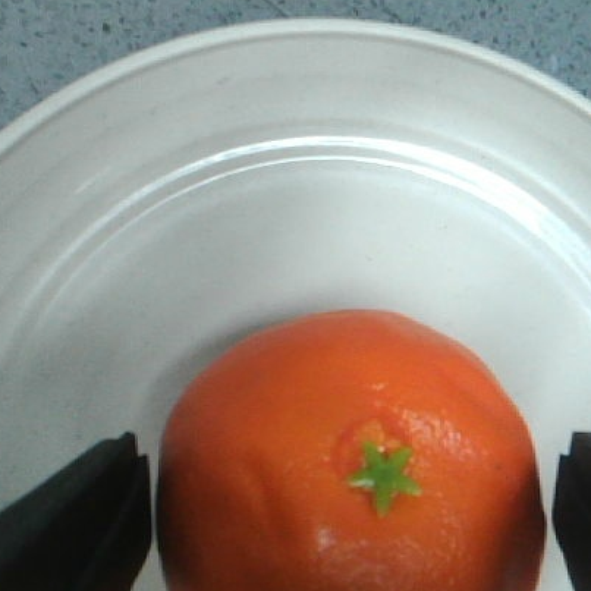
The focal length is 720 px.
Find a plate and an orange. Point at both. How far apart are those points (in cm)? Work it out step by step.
Plate: at (244, 178), depth ≈ 16.7 cm
Orange: at (326, 582), depth ≈ 10.2 cm
Offset in the image plane ≈ 7.3 cm
Depth offset = 16.7 - 10.2 = 6.5 cm
Distance = √(offset in the image plane² + depth offset²) = √(7.3² + 6.5²) = 9.8 cm
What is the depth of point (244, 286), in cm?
16.7
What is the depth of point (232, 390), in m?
0.118
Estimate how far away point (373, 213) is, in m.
0.174
